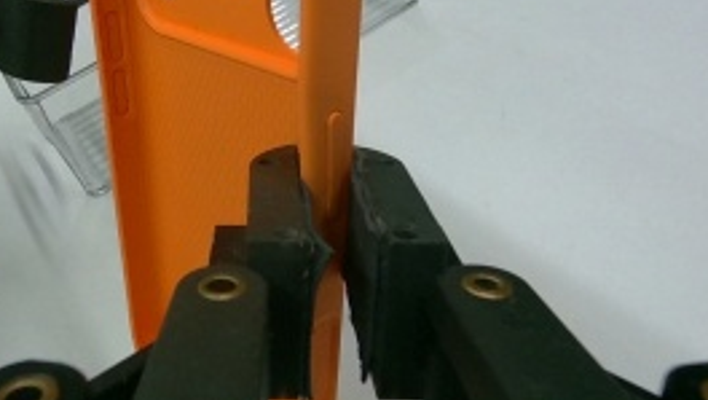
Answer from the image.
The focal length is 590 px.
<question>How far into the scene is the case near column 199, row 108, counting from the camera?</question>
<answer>roughly 104 mm</answer>
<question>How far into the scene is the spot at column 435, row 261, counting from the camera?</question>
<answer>roughly 73 mm</answer>
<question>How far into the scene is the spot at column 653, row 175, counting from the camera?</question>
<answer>roughly 269 mm</answer>
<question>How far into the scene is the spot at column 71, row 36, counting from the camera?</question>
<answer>roughly 138 mm</answer>
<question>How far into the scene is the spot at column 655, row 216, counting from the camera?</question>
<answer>roughly 255 mm</answer>
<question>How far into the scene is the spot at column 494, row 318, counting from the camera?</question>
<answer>roughly 65 mm</answer>
